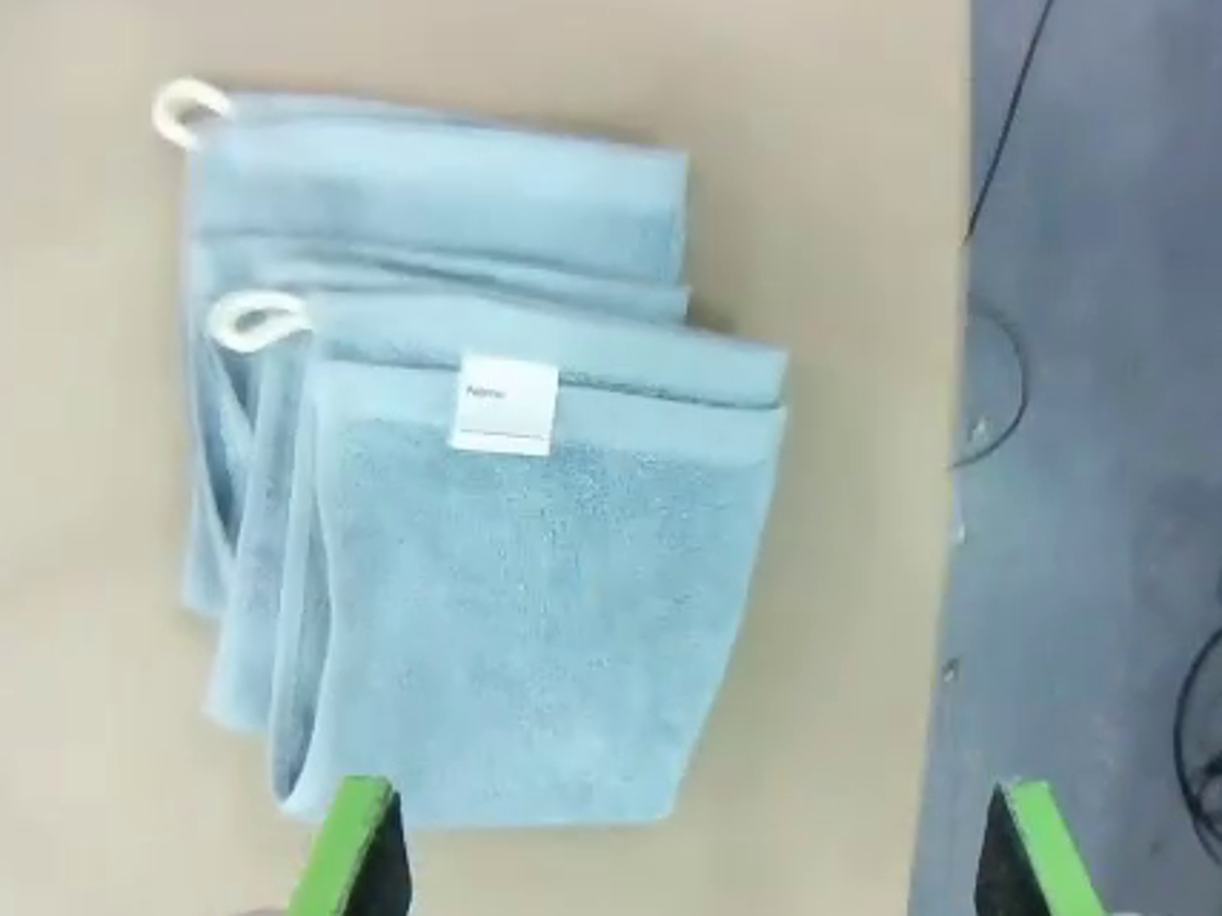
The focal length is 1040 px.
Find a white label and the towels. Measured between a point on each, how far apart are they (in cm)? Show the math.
White label: at (502, 405), depth ~ 34.3 cm
Towels: at (473, 505), depth ~ 34.8 cm
Difference across the image ~ 3.5 cm
Depth difference = 34.8 - 34.3 = 0.5 cm
Straight-line distance = sqrt(difference across the image**2 + depth difference**2) = sqrt(3.5**2 + 0.5**2) = 3.5 cm
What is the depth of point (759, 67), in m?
0.35
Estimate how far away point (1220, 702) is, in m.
1.48
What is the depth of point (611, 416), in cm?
34.5
